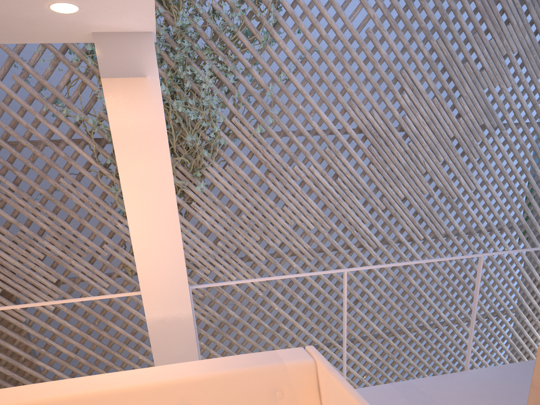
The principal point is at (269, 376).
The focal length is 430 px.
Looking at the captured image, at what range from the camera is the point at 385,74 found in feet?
9.41

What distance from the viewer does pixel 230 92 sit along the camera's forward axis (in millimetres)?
2661

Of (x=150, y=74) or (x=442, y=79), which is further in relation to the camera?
(x=442, y=79)

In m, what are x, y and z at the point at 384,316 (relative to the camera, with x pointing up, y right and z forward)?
(0.51, 0.96, 3.65)

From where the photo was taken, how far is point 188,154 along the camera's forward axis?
8.68ft

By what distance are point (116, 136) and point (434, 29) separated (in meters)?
2.86

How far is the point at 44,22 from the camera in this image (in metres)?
1.01

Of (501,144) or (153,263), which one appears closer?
(153,263)

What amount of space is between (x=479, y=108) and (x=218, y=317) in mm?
2445

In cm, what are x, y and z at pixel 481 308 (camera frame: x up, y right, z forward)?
(62, 193, 397)

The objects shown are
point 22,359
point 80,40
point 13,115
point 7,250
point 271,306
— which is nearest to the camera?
point 80,40

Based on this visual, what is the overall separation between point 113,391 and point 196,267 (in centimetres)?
206

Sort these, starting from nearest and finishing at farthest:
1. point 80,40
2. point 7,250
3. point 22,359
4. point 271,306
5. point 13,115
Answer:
point 80,40 < point 13,115 < point 7,250 < point 22,359 < point 271,306

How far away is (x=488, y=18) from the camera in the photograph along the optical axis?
2.95 metres

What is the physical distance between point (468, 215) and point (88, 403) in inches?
138

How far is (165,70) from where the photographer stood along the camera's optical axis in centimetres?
245

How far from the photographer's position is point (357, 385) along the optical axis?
12.5ft

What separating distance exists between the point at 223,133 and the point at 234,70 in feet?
1.10

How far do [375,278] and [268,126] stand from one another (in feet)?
4.61

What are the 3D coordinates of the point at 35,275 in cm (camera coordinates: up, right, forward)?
(61, -142, 262)

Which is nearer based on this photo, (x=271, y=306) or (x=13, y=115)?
(x=13, y=115)

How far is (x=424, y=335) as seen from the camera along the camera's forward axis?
3775 millimetres

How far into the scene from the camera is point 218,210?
2832 mm
